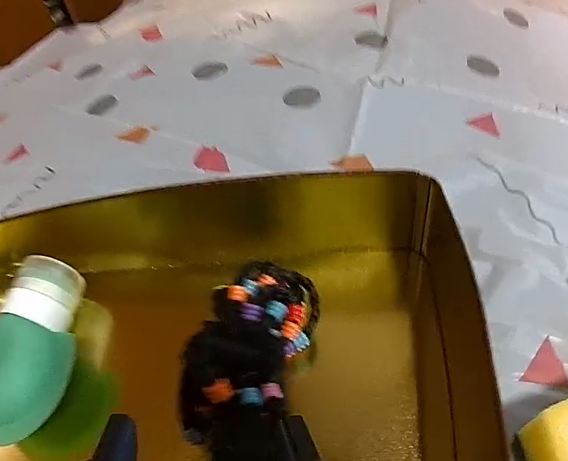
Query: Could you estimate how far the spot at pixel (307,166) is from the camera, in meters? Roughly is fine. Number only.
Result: 0.28
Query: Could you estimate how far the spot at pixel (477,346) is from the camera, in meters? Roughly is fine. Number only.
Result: 0.14
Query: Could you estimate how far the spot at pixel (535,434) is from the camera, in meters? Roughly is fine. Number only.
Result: 0.14
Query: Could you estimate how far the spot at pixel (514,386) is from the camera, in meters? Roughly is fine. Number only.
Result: 0.17
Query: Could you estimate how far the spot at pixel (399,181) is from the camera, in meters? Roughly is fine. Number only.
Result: 0.19
